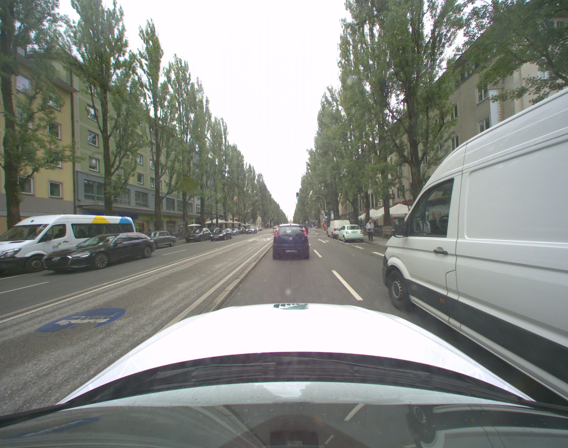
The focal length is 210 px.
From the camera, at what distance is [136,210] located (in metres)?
28.4

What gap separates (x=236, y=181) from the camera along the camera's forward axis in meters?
62.0

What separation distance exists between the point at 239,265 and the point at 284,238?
2.29 m

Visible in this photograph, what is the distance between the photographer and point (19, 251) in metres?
8.52

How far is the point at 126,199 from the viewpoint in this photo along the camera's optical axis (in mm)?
29131

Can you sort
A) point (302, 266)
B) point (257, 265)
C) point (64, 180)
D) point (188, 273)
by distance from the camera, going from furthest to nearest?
point (64, 180), point (302, 266), point (257, 265), point (188, 273)

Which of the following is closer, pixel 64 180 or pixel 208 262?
pixel 208 262

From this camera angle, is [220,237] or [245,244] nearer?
[245,244]

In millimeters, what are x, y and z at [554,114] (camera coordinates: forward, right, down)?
(1581, 1986, -795)

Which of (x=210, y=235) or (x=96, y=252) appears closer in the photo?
(x=96, y=252)

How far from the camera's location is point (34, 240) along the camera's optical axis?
29.7 feet

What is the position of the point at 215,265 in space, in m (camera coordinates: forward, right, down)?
(7.69, -2.61, 1.52)

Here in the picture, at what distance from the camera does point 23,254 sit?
28.2ft

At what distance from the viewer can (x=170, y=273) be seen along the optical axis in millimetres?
6562

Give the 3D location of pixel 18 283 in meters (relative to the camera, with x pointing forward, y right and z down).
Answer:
(7.07, -8.97, 1.99)

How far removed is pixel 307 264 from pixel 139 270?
6.43m

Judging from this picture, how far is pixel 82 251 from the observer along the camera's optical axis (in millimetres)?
8899

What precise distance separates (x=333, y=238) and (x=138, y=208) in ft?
83.8

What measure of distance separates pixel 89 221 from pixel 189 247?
23.0 ft

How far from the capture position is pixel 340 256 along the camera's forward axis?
9.77m

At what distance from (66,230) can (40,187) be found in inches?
581

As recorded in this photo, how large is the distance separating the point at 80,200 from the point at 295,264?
26.6m

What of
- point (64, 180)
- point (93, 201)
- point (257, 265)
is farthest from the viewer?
point (93, 201)
